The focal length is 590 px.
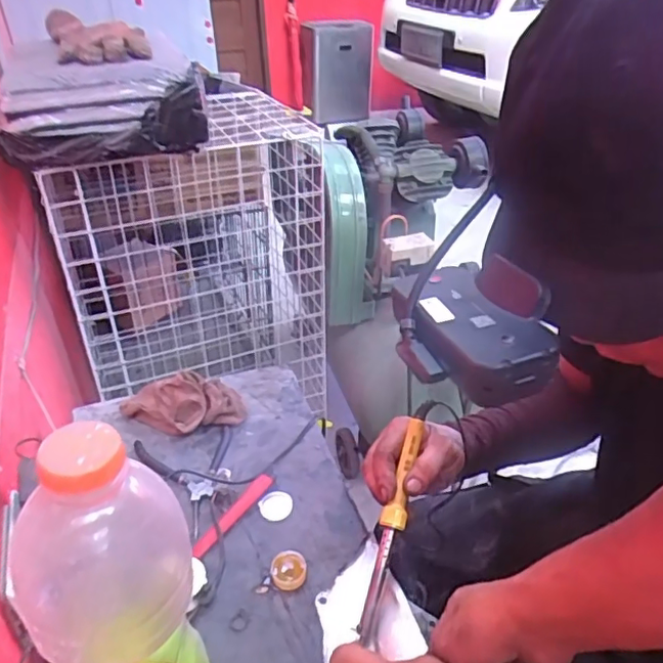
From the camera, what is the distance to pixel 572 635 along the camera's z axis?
14.67 inches

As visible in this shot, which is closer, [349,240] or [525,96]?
[525,96]

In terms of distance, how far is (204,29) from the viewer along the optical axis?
1.722m

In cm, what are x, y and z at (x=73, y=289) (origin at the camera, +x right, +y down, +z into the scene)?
(-42.8, -7.0, 97.9)

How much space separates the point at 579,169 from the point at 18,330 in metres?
0.729

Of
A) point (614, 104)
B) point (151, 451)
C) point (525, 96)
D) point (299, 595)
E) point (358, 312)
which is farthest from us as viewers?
point (358, 312)

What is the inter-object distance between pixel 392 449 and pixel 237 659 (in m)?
0.227

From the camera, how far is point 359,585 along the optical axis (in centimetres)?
55.5

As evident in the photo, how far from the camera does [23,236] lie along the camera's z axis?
0.966 metres

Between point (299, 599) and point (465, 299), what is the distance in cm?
36.0

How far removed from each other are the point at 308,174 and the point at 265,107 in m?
0.179

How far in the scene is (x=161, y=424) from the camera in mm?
715

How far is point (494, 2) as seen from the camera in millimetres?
2463

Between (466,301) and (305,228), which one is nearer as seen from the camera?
(466,301)

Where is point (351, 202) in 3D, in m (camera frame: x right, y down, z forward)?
(0.040, -0.258, 1.180)

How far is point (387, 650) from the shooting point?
49.7cm

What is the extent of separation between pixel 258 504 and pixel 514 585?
30.8cm

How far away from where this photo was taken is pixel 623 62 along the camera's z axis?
0.242m

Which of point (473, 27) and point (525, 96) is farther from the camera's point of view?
point (473, 27)

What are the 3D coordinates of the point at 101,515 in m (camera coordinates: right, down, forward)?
(-0.117, 0.093, 0.301)

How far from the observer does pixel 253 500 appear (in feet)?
2.057

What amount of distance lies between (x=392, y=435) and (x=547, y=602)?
240 mm

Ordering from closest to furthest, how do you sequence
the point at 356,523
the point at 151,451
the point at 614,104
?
the point at 614,104, the point at 356,523, the point at 151,451
